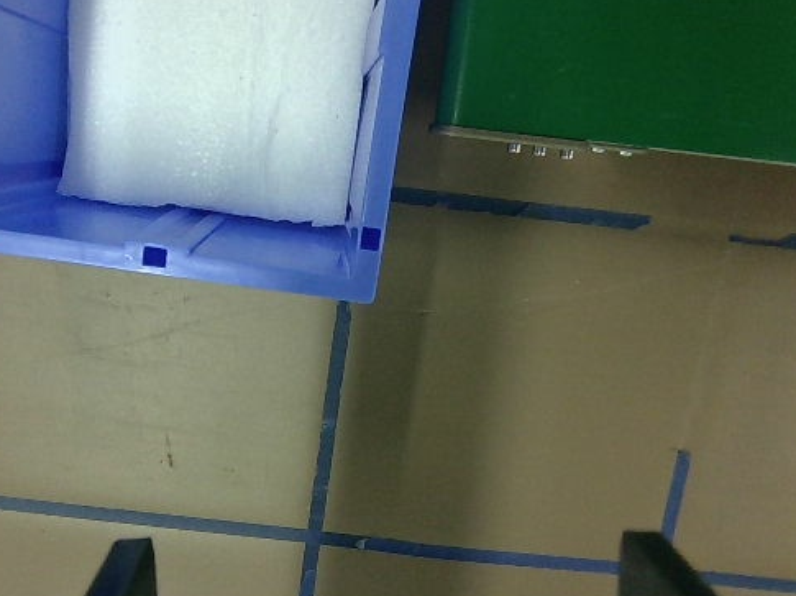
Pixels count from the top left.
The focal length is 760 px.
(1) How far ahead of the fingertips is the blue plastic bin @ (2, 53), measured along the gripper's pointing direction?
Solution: approx. 21.1 centimeters
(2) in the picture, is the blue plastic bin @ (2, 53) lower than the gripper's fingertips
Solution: no
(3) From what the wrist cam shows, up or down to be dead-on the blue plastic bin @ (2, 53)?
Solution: up
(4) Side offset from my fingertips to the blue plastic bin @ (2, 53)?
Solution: left 16.3 centimeters
